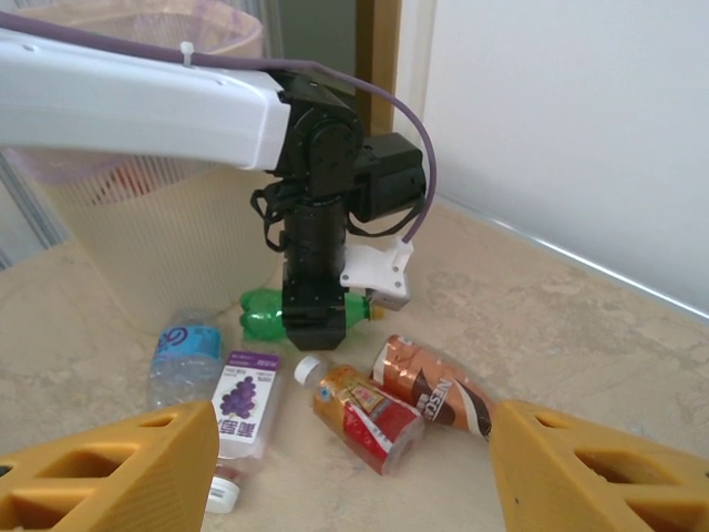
Of the spot at pixel x=491, y=408 and the spot at pixel x=423, y=310, the one sitting further away is the spot at pixel x=423, y=310.
Weighing the spot at pixel x=667, y=471 against the spot at pixel x=67, y=203 for camera distance, the nearer is the spot at pixel x=667, y=471.
Comparing how far the spot at pixel x=131, y=498 and the spot at pixel x=79, y=110 are from the camera, the farther is the spot at pixel x=79, y=110.
A string stretched from the spot at pixel x=79, y=110 to the spot at pixel x=67, y=203 would measure 16.5 cm.
From the viewpoint of this photo, the spot at pixel x=587, y=437 is 7.3 cm away.
Straight-line distance, the spot at pixel x=423, y=310 to the spot at pixel x=667, y=471: 48.5 cm.
The Euclidean distance from the spot at pixel x=587, y=437 to the spot at pixel x=131, y=498 measures 7.2 cm.
